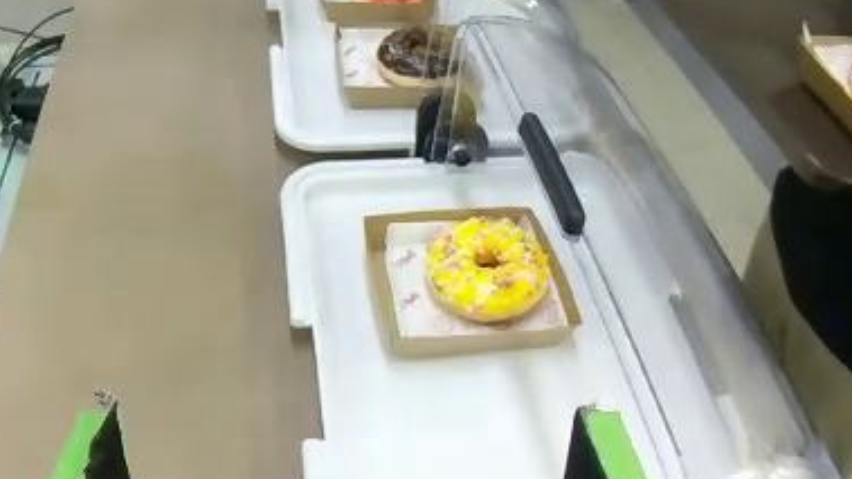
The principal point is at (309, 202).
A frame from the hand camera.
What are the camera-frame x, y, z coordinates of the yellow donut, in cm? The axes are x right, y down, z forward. (13.5, 5.0, 59.4)
